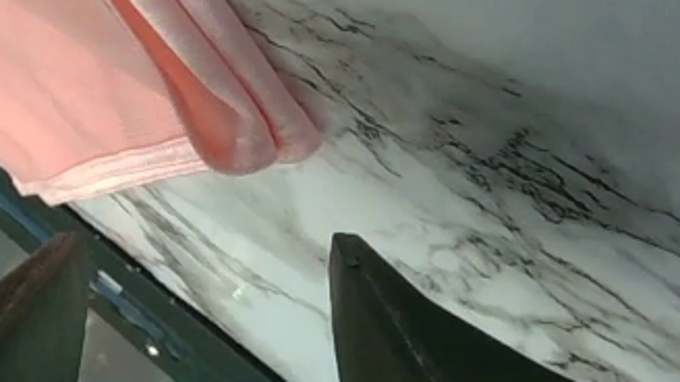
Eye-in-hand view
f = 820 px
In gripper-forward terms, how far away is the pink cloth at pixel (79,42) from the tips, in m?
0.083 metres
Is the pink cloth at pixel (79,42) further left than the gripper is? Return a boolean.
true
